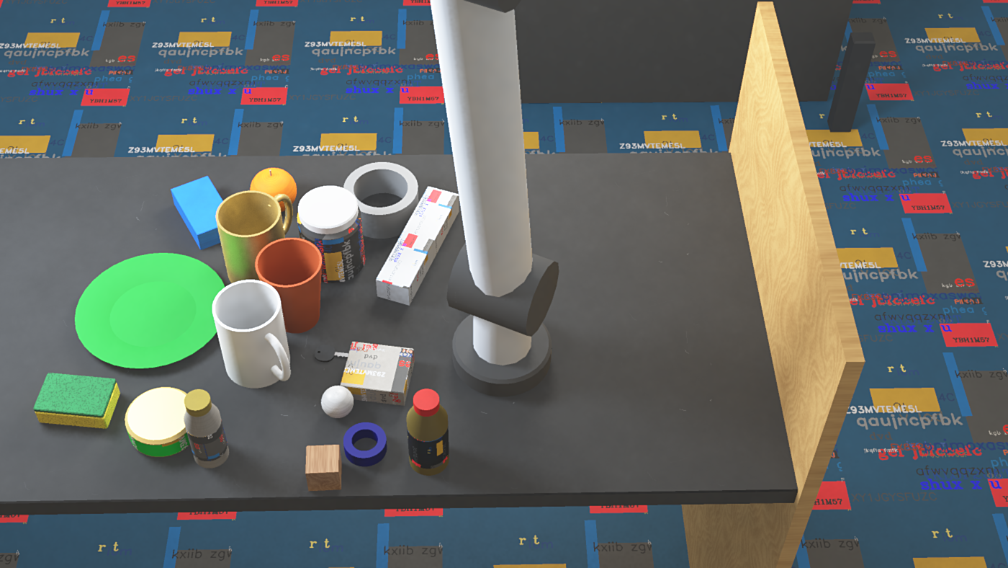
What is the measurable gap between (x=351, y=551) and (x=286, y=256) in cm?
85.2

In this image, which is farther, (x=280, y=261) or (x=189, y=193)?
(x=189, y=193)

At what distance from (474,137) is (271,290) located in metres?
0.45

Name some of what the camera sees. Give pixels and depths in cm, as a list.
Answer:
- box [417,246]: 180.5 cm
- mug [256,346]: 162.8 cm

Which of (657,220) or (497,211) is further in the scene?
(657,220)

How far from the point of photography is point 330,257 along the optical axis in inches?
69.28

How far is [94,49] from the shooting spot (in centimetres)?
331.7

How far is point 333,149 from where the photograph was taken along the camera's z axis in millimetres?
3093

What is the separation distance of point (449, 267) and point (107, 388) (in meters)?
0.48

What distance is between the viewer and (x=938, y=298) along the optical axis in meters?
2.82

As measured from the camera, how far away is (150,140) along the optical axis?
310.5 cm

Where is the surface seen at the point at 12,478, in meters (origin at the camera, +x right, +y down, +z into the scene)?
(-0.589, 0.233, 1.596)

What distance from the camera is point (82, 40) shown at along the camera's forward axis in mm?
3340

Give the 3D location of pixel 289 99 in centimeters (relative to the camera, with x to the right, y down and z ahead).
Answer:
(-51.5, -44.2, 320.4)

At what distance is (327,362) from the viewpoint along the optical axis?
171.7 centimetres

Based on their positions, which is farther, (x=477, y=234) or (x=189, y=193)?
(x=189, y=193)

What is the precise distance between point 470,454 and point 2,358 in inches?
24.43

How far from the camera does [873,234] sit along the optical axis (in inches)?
115.76
